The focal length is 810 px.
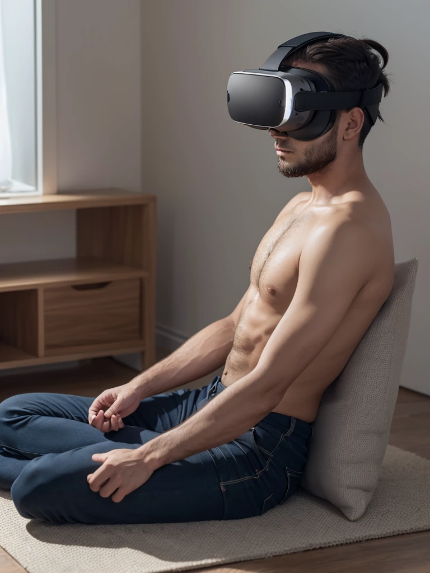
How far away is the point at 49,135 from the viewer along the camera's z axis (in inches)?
129

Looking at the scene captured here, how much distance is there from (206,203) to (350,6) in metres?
1.03

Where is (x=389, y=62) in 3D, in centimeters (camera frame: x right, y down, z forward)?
(60, -77, 278)

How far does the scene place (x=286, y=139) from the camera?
180cm

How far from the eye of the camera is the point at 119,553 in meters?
1.69

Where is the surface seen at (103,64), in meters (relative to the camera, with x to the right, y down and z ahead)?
(-0.48, -0.95, 3.43)

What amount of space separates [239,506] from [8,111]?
2060 millimetres

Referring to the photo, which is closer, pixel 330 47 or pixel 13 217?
pixel 330 47

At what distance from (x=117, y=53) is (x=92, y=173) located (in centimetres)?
53

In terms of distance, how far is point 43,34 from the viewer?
319 cm

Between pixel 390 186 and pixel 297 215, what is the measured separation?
1.03m

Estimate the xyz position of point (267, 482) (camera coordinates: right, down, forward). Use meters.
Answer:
(0.12, 0.45, 1.84)

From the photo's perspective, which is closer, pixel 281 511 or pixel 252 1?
pixel 281 511

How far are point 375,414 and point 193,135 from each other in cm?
195

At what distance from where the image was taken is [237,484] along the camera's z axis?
1.78 meters

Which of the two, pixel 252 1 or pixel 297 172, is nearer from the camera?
pixel 297 172

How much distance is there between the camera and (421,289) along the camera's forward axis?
9.16ft

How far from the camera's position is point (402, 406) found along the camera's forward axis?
277 cm

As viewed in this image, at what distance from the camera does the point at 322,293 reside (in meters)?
1.66

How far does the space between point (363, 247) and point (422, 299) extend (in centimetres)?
118

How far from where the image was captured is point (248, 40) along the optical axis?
317 cm
